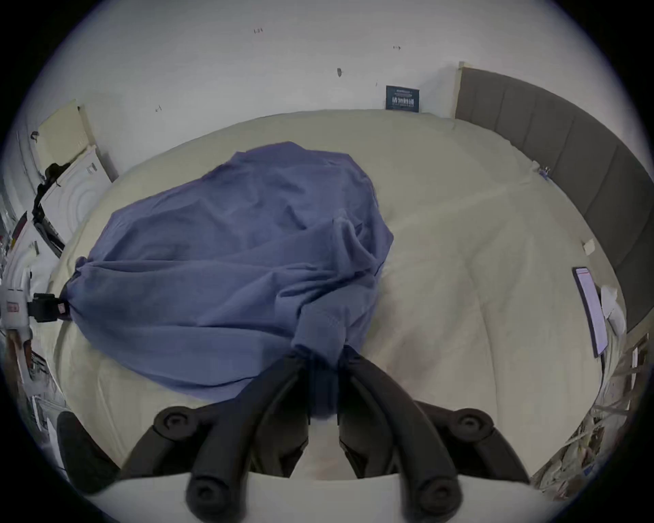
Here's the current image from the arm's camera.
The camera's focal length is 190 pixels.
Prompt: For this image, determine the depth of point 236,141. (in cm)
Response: 47.0

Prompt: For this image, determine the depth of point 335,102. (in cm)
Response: 72.7

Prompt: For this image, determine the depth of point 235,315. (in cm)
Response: 15.0

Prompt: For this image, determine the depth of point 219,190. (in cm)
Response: 25.4

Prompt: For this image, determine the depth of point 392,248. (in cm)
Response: 18.1

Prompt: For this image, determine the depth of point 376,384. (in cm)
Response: 6.5

